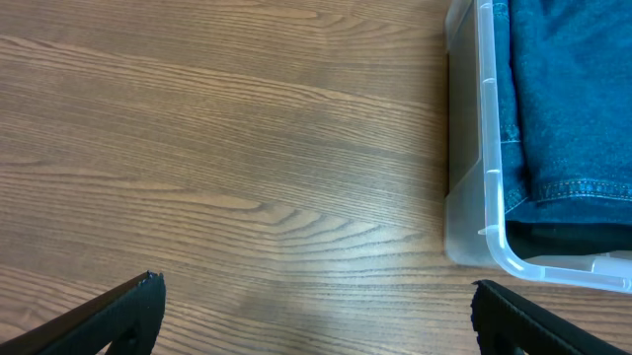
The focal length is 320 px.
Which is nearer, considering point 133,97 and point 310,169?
point 310,169

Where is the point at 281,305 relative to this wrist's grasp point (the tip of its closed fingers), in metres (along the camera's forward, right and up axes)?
(0.232, -0.035, -0.096)

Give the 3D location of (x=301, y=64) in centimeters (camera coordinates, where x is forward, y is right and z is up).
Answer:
(42.2, -2.1, 15.0)

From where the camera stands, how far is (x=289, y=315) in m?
0.325

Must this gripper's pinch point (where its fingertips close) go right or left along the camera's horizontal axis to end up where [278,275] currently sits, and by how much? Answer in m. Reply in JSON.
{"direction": "left", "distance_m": 0.039}

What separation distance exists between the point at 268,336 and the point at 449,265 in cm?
20.3

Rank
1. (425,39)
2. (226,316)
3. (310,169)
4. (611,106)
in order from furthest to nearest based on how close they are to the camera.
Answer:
1. (425,39)
2. (310,169)
3. (226,316)
4. (611,106)

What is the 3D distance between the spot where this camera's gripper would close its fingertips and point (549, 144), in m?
0.236

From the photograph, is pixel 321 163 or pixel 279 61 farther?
pixel 279 61

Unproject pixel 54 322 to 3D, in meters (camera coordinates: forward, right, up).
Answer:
(0.063, -0.052, -0.029)

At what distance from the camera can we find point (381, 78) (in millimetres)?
416

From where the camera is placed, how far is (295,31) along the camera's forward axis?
0.439m

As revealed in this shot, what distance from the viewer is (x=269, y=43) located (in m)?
0.432

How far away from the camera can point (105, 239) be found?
0.347 metres

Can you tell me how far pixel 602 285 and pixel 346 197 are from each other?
0.226 metres

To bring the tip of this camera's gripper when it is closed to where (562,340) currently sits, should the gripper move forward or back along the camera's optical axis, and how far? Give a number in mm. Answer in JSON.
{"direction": "back", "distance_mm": 33}

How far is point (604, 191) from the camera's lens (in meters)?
0.228

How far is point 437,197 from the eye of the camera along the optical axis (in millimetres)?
367

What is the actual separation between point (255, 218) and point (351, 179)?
0.384 feet

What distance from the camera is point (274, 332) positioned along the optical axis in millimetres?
319

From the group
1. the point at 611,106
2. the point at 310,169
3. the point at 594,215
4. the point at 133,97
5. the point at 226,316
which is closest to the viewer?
the point at 594,215

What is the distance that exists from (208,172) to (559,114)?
340 mm

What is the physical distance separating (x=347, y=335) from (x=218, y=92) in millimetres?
321

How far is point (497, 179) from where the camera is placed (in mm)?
231

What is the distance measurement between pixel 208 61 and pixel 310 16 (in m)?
0.155

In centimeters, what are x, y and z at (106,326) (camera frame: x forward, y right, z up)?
(7.0, -4.7, -3.3)

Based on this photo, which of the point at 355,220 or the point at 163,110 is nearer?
the point at 355,220
